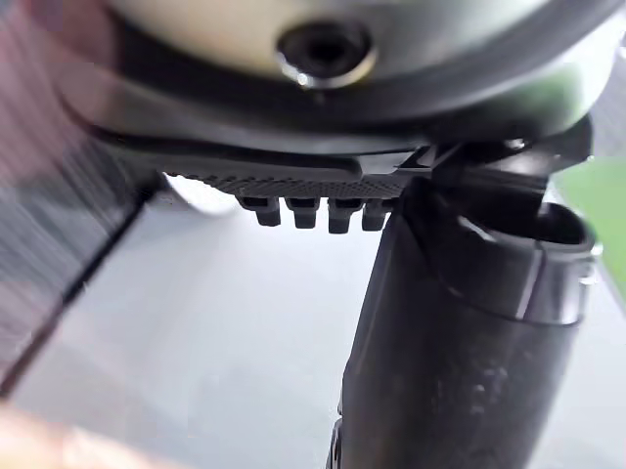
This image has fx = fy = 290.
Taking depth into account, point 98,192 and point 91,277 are twenty-seven centimetres apart.
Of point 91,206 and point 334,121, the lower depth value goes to point 334,121.
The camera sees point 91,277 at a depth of eighty-eight centimetres.
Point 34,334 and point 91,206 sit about thirty-nine centimetres from each other.
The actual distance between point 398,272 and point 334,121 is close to three centimetres.
